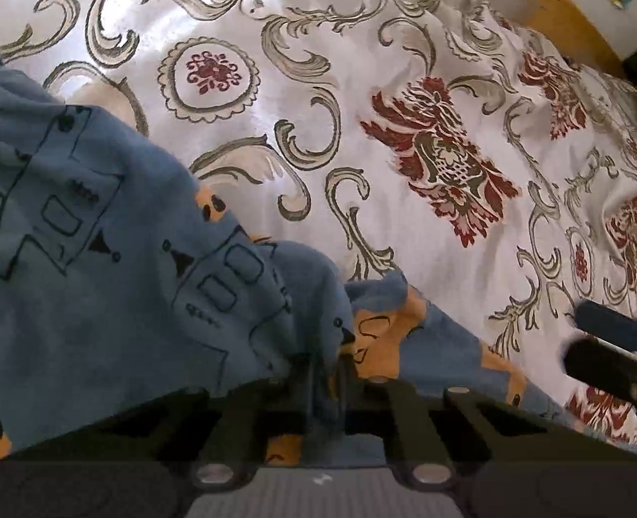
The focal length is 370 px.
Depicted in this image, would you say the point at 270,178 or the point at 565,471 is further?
the point at 270,178

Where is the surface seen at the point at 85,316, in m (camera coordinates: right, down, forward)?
(-0.079, 0.018, 0.107)

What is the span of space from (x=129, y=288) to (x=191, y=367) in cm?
3.5

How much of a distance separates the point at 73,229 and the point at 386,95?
10.52 inches

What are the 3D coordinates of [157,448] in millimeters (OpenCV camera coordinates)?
(-32, 37, 61)

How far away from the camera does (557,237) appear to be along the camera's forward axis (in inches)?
12.56

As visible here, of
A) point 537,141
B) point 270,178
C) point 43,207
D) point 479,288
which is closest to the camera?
point 43,207

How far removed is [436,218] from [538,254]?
0.129 metres

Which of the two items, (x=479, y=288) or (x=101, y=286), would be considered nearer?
(x=101, y=286)

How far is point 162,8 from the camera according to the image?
177 millimetres

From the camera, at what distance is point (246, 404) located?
85mm

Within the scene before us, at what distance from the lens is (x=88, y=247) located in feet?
0.363

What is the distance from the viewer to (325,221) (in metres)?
0.201

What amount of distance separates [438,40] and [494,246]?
21.9 cm

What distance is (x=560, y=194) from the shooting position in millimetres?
381

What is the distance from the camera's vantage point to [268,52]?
0.233m

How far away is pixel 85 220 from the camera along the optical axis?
11.0 centimetres

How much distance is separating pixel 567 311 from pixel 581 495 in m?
0.308

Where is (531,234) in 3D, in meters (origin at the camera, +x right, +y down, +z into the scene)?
(0.196, -0.024, 0.300)

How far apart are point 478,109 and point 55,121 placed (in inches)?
15.32

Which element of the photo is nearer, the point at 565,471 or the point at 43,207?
the point at 565,471

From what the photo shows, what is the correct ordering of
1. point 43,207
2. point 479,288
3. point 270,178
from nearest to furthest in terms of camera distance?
point 43,207 → point 270,178 → point 479,288

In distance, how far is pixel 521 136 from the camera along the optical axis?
1.262ft
